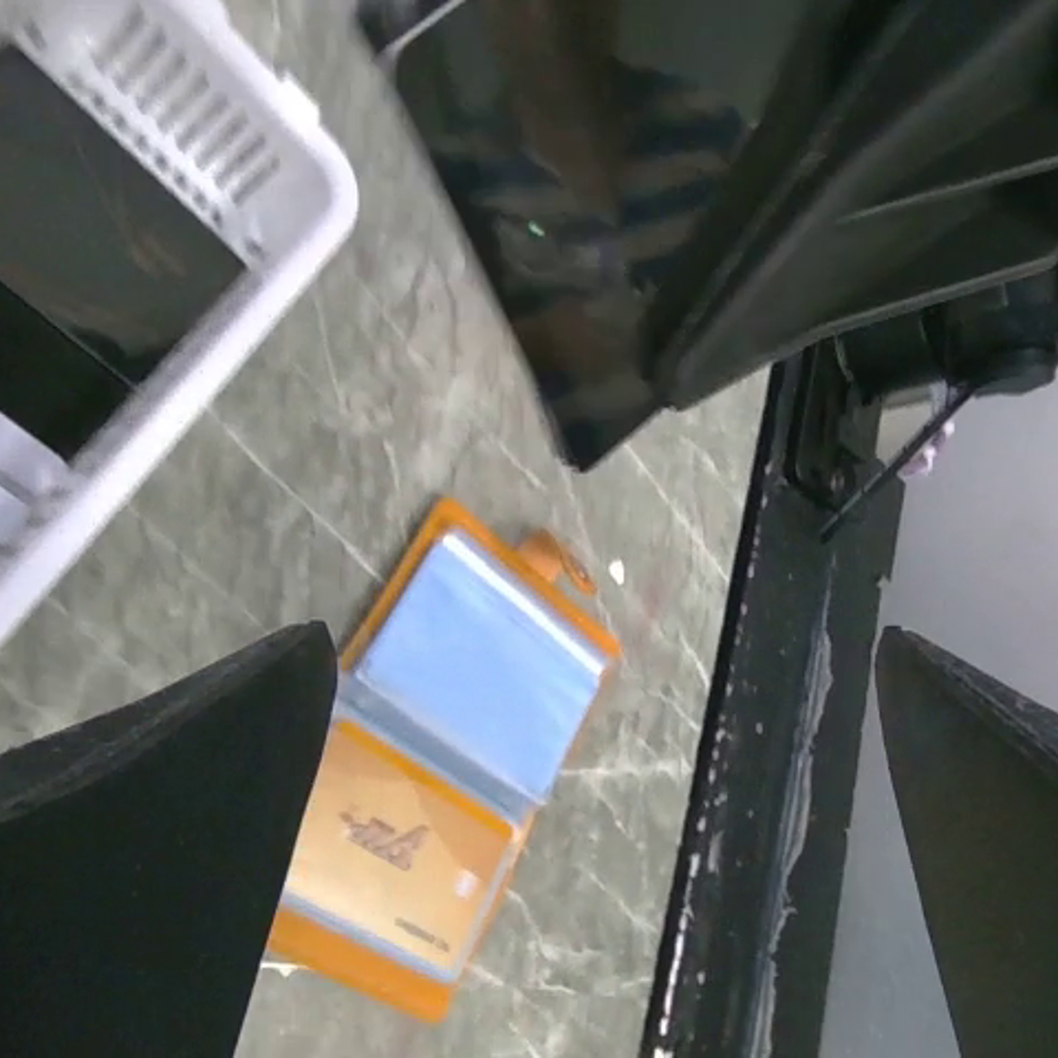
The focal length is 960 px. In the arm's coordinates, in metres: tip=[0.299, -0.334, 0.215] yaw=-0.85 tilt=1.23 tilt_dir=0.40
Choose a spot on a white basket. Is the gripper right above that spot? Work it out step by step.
White basket: pixel (150, 60)
Where the gripper would land: (199, 687)
Gap right in the picture ≈ -0.042 m
Gap up in the picture ≈ 0.184 m
Picture right, in the arm's axes = (cos(yaw), sin(yaw)) = (cos(-0.85), sin(-0.85)) = (0.660, -0.751)
Picture up, in the arm's axes = (-sin(yaw), cos(yaw)) = (0.751, 0.660)
Move = gap right × picture right + gap up × picture up = -0.042 × (0.660, -0.751) + 0.184 × (0.751, 0.660) = (0.110, 0.153) m
New position = tip + move = (0.299, -0.334) + (0.110, 0.153) = (0.409, -0.181) m
Distance to move = √(0.110² + 0.153²) = 0.188 m
Lined up (within 0.02 m)? 0.188 ≥ 0.02, so no
